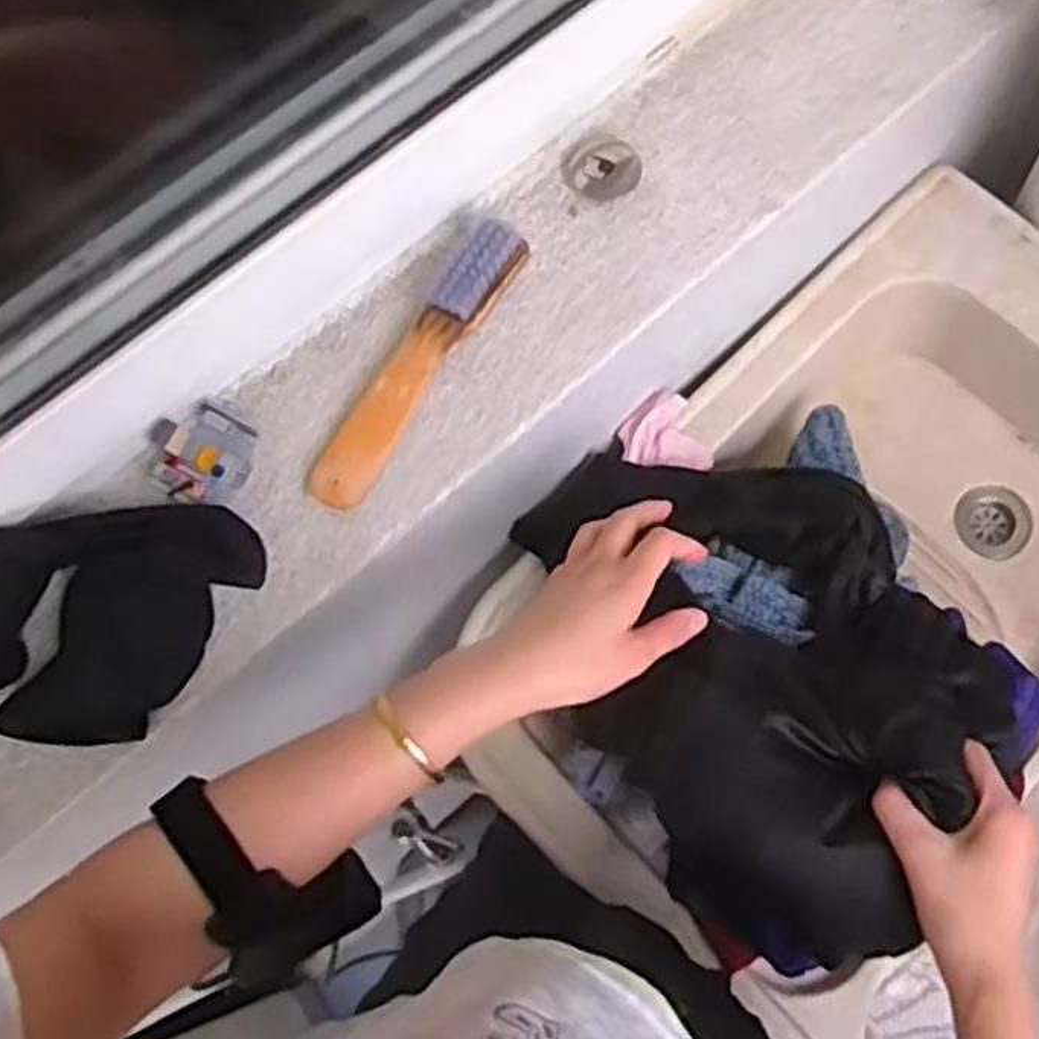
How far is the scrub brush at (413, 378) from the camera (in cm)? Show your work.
Edges: (510, 225), (320, 504)
True span across the view: about 20.8 cm
Span in pixels = sqrt((510 - 320)^2 + (504 - 225)^2) = 338 px
Focal length: about 1000 px
Distance from the camera = focal length * true span / span in pixels = 1000 * 20.8 / 338 = 61.5 cm
